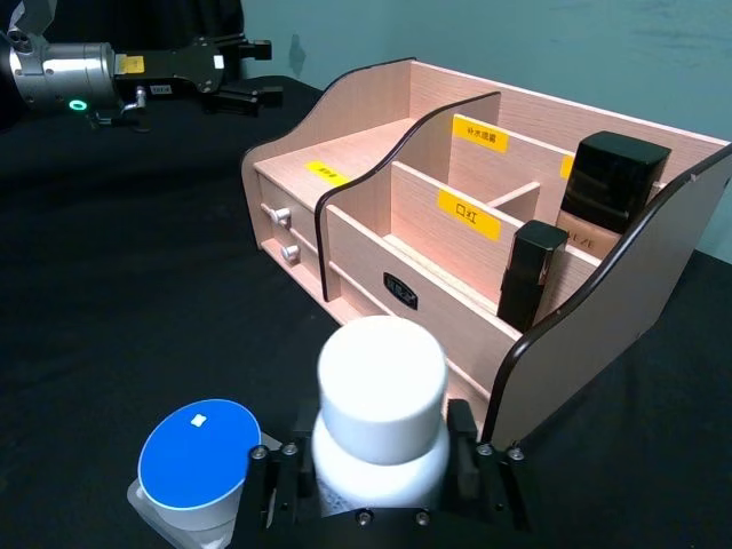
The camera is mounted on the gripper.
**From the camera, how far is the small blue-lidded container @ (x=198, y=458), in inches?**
7.8 inches.

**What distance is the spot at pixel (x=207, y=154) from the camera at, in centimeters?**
60.0 centimeters.

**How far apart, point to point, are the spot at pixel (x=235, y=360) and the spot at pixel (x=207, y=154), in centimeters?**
38.0 centimeters.

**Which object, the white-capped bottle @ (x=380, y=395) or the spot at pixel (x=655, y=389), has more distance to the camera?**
The spot at pixel (x=655, y=389).

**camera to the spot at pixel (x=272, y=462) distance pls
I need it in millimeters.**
136 millimeters.

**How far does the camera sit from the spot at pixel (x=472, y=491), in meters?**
0.133 meters.

